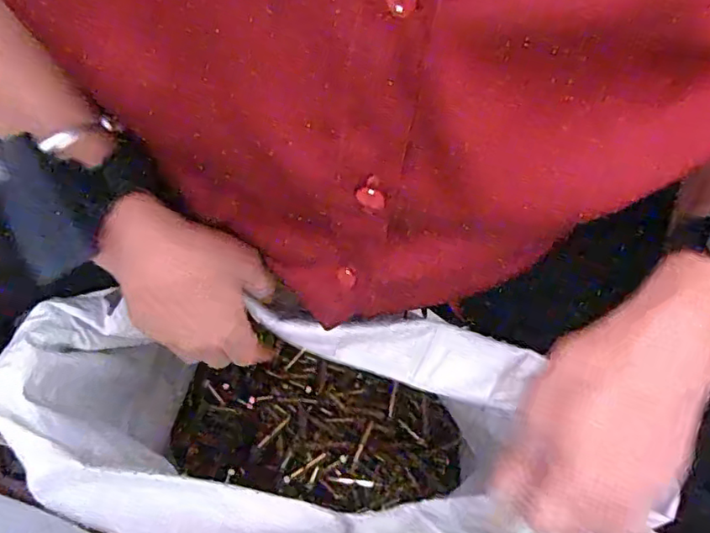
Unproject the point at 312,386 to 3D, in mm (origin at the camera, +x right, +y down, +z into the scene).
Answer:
(-47, 129, 620)

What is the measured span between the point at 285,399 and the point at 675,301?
0.42m

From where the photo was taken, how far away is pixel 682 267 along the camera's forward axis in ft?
0.93

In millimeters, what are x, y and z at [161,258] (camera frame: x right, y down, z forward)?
(-114, -5, 329)

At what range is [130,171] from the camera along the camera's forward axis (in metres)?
0.31

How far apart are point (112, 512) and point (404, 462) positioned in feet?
1.18

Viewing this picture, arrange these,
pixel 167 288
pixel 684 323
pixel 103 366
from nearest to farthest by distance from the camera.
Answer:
pixel 684 323 < pixel 167 288 < pixel 103 366

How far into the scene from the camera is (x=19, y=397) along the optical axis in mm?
336

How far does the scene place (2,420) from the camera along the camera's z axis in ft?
1.08

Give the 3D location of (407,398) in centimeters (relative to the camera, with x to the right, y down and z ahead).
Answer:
(5.7, 14.6, 64.5)

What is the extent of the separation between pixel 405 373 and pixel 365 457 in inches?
9.09

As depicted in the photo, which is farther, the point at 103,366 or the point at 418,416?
the point at 418,416

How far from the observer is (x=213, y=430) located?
610mm

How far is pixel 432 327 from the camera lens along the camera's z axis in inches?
15.88

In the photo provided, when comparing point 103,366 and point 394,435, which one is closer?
point 103,366

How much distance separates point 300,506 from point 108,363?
0.18 meters

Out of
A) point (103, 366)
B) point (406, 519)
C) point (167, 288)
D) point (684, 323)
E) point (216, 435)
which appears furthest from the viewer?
point (216, 435)

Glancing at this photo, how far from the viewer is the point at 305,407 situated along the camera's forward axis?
0.61 metres

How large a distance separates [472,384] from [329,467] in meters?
0.24

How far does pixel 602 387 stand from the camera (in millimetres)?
285

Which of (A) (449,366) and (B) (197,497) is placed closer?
(B) (197,497)

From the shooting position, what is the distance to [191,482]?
351 millimetres

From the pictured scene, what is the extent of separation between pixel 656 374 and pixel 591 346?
0.03 m
